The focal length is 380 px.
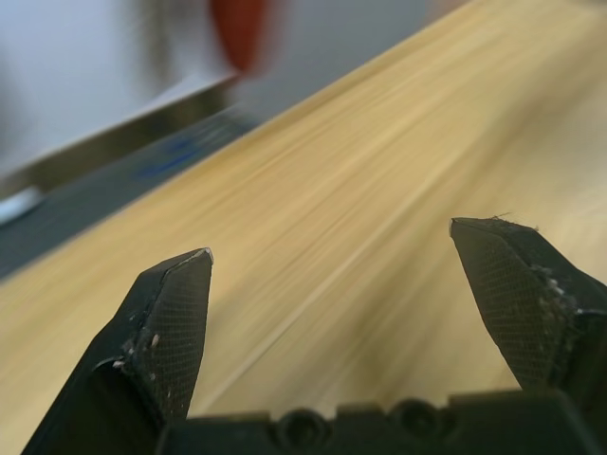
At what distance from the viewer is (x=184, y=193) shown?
195 mm

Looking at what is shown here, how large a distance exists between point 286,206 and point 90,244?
0.095 metres

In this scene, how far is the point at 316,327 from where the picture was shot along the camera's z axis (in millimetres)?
160

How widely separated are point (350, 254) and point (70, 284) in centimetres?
12.5

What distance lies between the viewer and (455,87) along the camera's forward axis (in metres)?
0.279

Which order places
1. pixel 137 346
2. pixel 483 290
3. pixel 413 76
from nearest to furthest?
pixel 137 346, pixel 483 290, pixel 413 76

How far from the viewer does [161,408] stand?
0.217ft

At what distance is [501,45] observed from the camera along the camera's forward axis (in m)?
0.319

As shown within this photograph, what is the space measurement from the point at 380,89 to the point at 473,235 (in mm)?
202

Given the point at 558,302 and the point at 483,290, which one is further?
the point at 483,290

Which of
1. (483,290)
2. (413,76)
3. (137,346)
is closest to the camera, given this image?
(137,346)

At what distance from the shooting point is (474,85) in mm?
281

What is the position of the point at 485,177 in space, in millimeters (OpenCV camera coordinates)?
(109, -31, 225)

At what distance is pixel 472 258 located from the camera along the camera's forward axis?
0.316 ft

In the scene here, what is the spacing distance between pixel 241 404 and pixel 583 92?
1.079 ft

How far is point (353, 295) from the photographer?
0.171m

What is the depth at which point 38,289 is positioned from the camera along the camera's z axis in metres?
0.155

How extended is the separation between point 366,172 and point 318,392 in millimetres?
125

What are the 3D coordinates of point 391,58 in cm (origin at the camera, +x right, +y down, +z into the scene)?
(6.9, -13.4, 29.3)

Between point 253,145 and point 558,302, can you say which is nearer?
point 558,302

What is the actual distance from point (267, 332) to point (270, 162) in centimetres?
9.9

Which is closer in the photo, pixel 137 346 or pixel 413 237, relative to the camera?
pixel 137 346

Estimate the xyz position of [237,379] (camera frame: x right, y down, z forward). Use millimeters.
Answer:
(-25, 58, 145)
